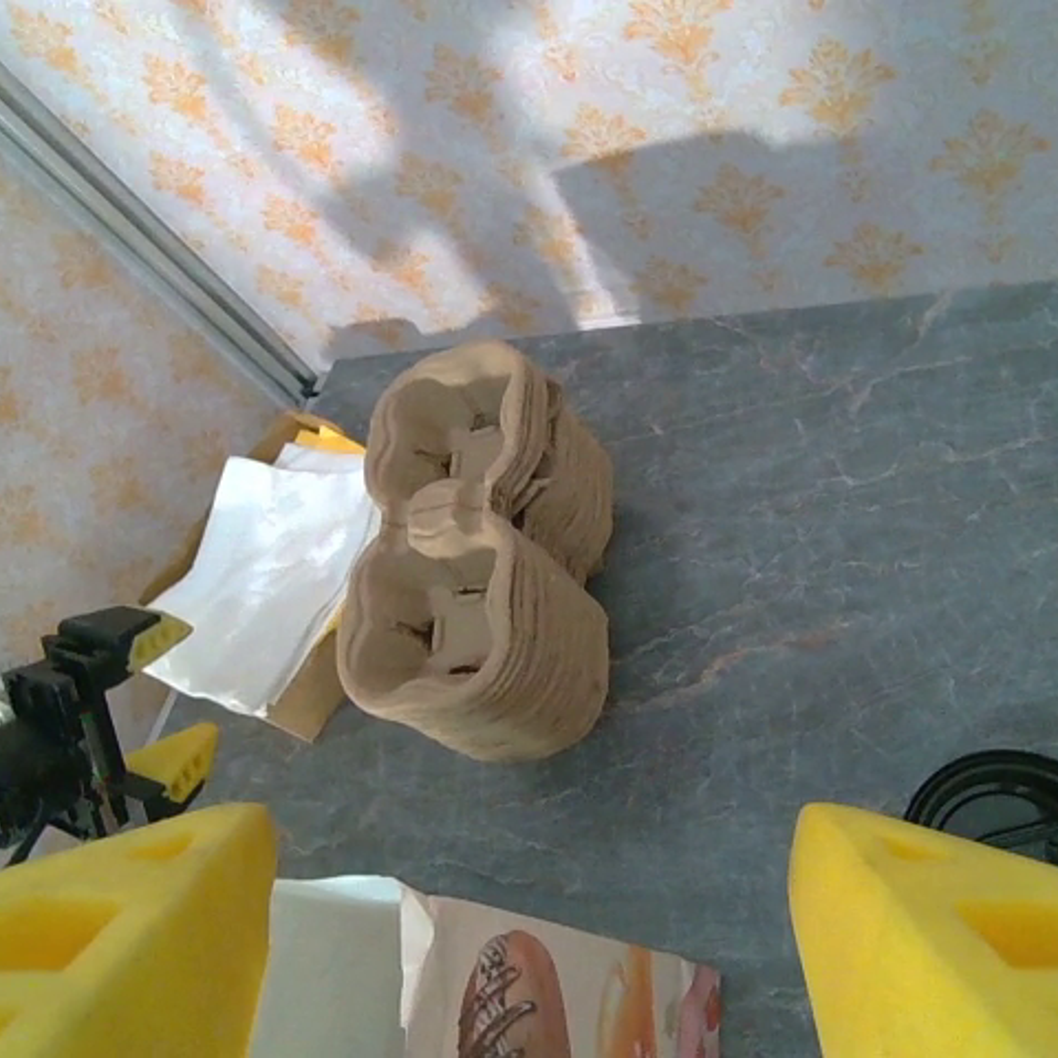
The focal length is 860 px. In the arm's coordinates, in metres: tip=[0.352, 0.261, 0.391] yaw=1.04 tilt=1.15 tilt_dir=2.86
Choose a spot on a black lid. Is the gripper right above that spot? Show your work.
Black lid: pixel (1019, 803)
Spot straight below the gripper: below the image
Gap right in the image ≈ 0.056 m
Gap up in the image ≈ 0.094 m
Image right, in the arm's axes = (cos(yaw), sin(yaw)) = (cos(1.04), sin(1.04)) = (0.506, 0.862)
Image up, in the arm's axes = (-sin(yaw), cos(yaw)) = (-0.862, 0.506)
Move = gap right × image right + gap up × image up = 0.056 × (0.506, 0.862) + 0.094 × (-0.862, 0.506) = (-0.053, 0.096) m
New position = tip + move = (0.352, 0.261) + (-0.053, 0.096) = (0.299, 0.357) m
Distance to move = √((-0.053)² + 0.096²) = 0.110 m
Lined up (within 0.02 m)? 0.110 ≥ 0.02, so no
